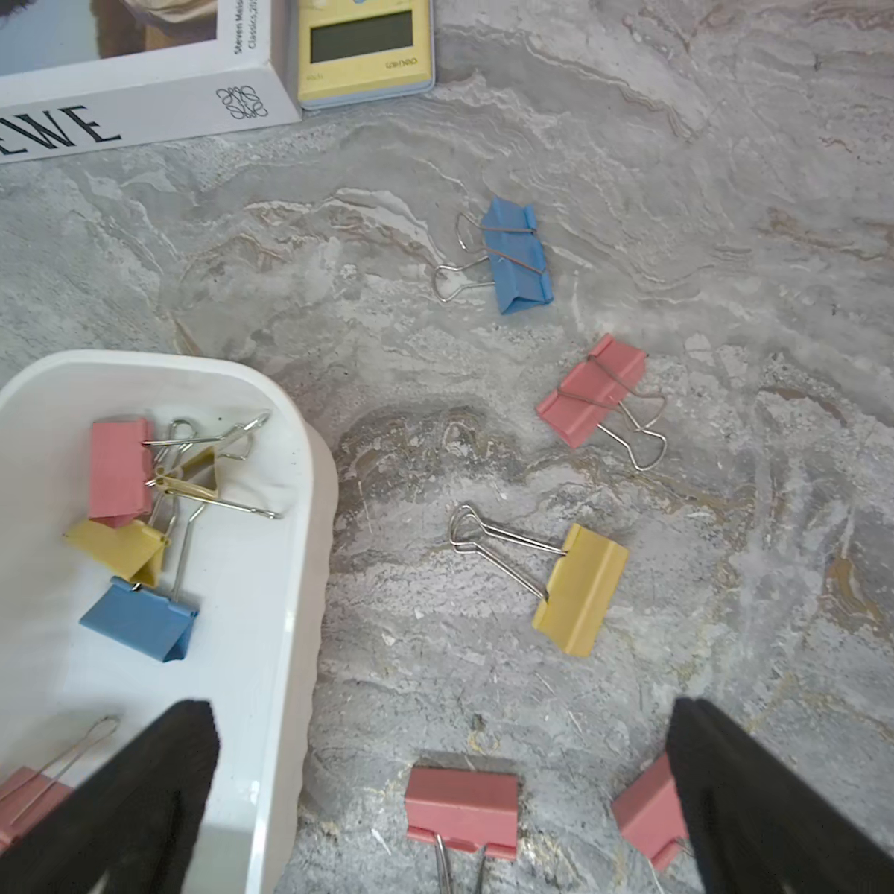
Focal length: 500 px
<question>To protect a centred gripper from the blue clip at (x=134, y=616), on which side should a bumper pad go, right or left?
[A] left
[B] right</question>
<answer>[A]</answer>
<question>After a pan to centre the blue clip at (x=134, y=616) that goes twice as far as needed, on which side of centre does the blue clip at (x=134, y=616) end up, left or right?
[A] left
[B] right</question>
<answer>[B]</answer>
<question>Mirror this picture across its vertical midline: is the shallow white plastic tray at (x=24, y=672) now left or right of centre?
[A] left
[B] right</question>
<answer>[B]</answer>
